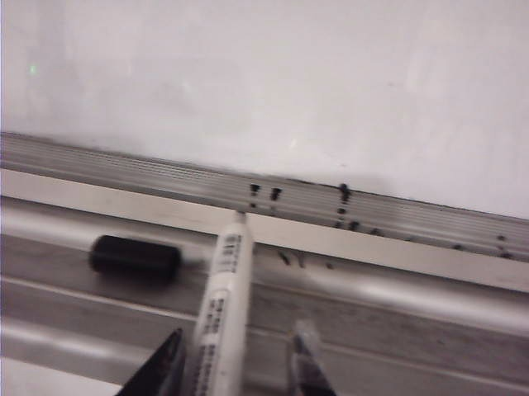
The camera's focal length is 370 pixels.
Given the loose black cap at (135, 256) and the marker at (221, 318), the closer one to the gripper is the marker.
